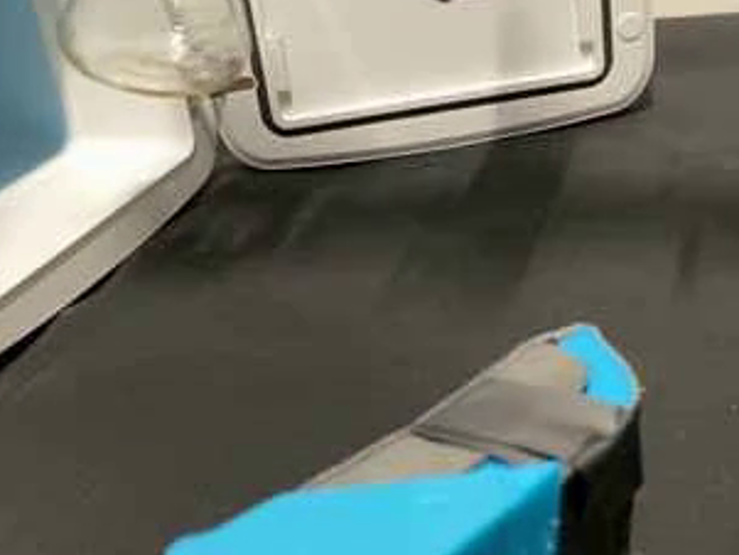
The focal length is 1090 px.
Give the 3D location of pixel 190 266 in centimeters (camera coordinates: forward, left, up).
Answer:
(54.4, 8.8, 0.6)

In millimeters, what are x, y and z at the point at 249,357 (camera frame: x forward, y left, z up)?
(453, 49, -33)

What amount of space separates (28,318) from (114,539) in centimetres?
16.3

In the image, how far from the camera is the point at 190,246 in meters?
0.56

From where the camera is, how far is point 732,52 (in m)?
0.71

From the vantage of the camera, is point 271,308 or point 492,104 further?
point 492,104

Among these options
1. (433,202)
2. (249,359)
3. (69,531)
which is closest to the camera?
(69,531)

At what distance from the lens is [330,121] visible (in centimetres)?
63.0

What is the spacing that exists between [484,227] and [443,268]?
45mm

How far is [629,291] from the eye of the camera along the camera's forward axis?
0.45 m

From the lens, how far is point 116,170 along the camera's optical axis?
0.61 metres

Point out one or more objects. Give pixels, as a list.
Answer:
- flask [148,28]

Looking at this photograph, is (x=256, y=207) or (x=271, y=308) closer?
(x=271, y=308)

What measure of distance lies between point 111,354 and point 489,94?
0.28m

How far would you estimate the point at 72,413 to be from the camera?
1.426 ft

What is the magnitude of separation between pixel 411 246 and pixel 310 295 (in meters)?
0.06

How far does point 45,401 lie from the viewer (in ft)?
1.47

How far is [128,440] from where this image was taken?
0.41 m
